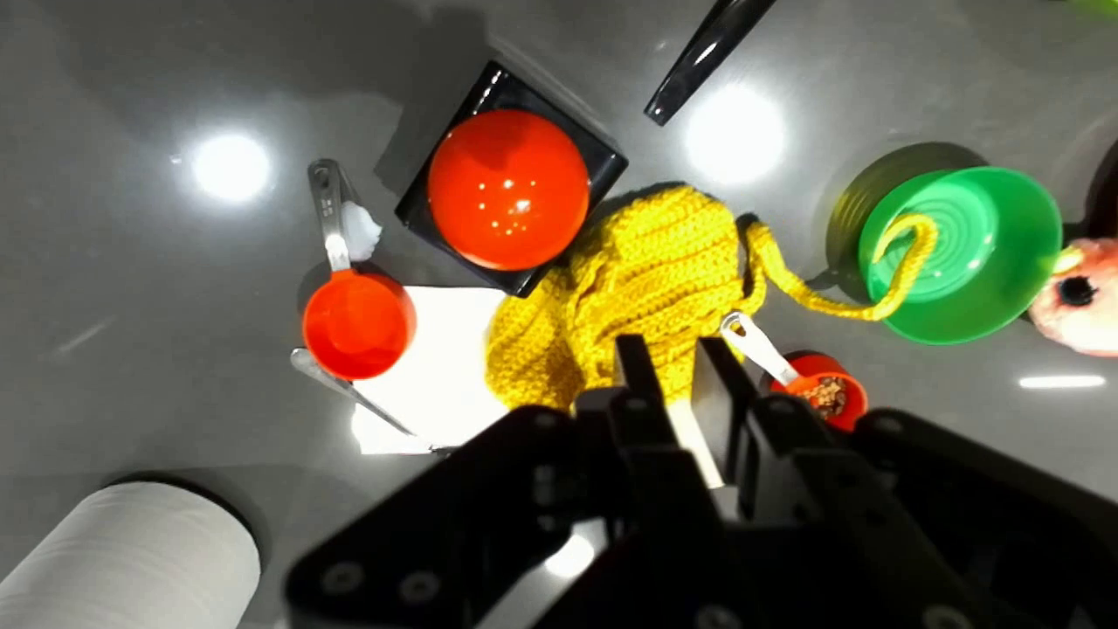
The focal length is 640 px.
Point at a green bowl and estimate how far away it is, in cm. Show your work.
Pixel: (991, 210)
Edges: (953, 171), (970, 340)
Span in pixels = sqrt((970 - 953)**2 + (340 - 171)**2) = 170 px
Real span ~ 11.6 cm
Distance from the camera = focal length * real span / span in pixels = 640 * 11.6 / 170 = 43.7 cm
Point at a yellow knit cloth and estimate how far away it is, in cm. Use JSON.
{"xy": [650, 280], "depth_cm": 43.9}
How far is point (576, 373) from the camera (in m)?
0.440
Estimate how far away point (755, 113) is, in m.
0.423
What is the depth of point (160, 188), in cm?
45.0
